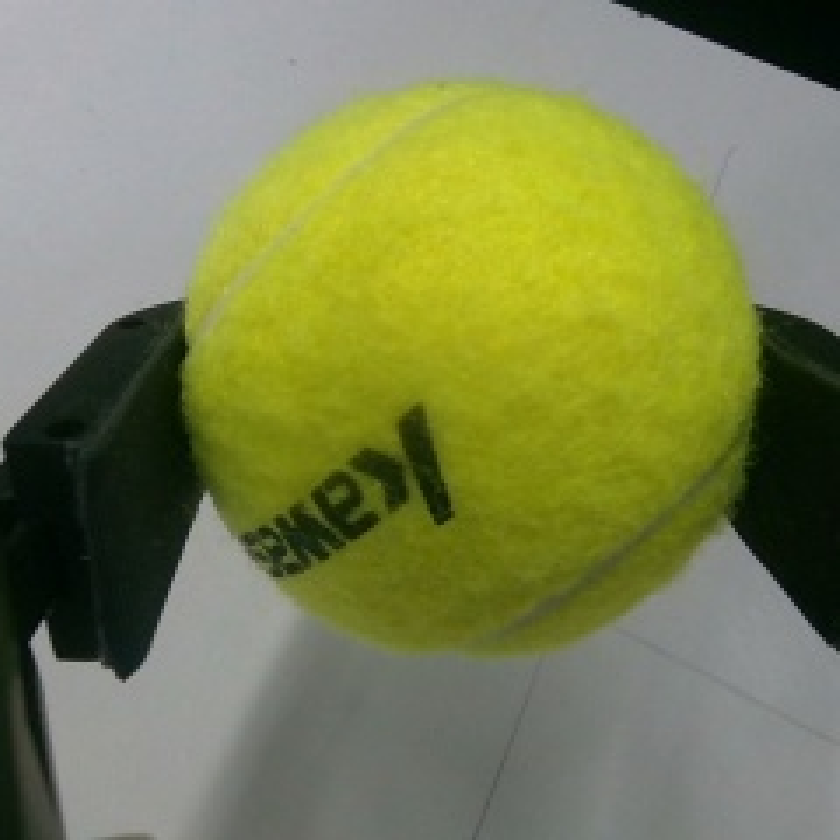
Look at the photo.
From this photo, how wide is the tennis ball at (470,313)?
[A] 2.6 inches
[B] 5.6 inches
[A]
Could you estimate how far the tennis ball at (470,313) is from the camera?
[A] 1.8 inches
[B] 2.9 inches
[B]
